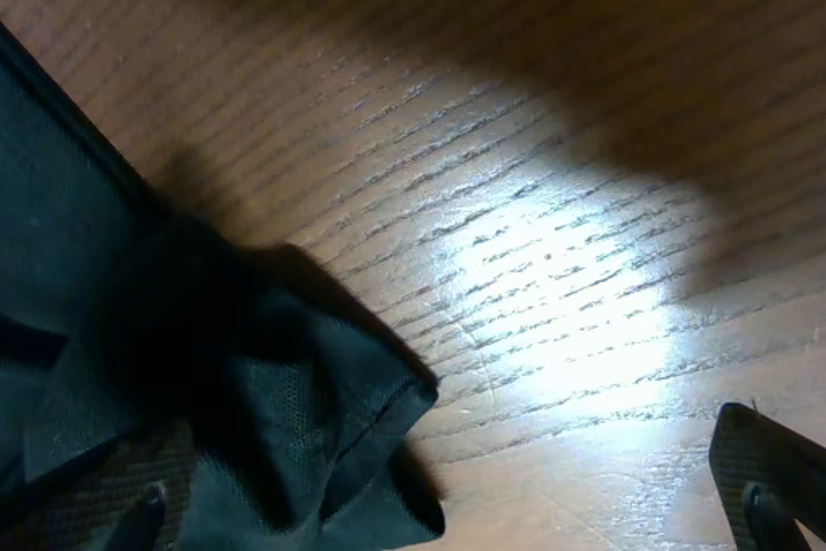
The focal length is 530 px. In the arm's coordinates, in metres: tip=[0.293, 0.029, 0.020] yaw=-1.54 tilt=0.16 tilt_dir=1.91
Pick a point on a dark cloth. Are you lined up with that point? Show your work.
Dark cloth: pixel (114, 326)
Going straight down, the gripper lands at: (471, 337)
Offset right in the picture ≈ -0.077 m
Offset up in the picture ≈ 0.007 m
Picture right, in the arm's axes = (cos(yaw), sin(yaw)) = (cos(-1.54), sin(-1.54)) = (0.031, -1.000)
Picture up, in the arm's axes = (-sin(yaw), cos(yaw)) = (1.000, 0.031)
Move = offset right · picture right + offset up · picture up = -0.077 · (0.031, -1.000) + 0.007 · (1.000, 0.031) = (0.005, 0.077) m
Target = tip + move = (0.293, 0.029) + (0.005, 0.077) = (0.298, 0.106) m
Length of the move = √(0.005² + 0.077²) = 0.077 m
Lined up (within 0.02 m)? 0.077 ≥ 0.02, so no
